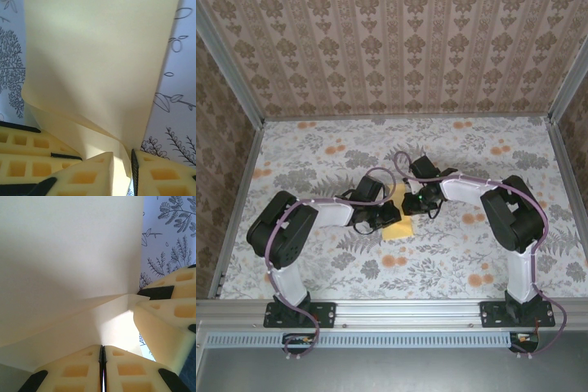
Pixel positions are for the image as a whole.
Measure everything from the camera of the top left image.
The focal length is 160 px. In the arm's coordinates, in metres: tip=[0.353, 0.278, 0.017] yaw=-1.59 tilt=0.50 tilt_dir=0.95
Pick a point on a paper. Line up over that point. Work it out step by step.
Paper: at (97, 61)
Where the gripper would land: (126, 155)
Gap right in the picture ≈ -0.017 m
Gap up in the picture ≈ 0.056 m
Picture right, in the arm's axes = (cos(yaw), sin(yaw)) = (cos(-1.59), sin(-1.59)) = (-0.019, -1.000)
Picture up, in the arm's axes = (-sin(yaw), cos(yaw)) = (1.000, -0.019)
Move = gap right × picture right + gap up × picture up = -0.017 × (-0.019, -1.000) + 0.056 × (1.000, -0.019) = (0.056, 0.016) m
New position = tip + move = (0.353, 0.278) + (0.056, 0.016) = (0.409, 0.294) m
Distance to move = √(0.056² + 0.016²) = 0.058 m
Lined up already (within 0.02 m)? 0.058 ≥ 0.02, so no
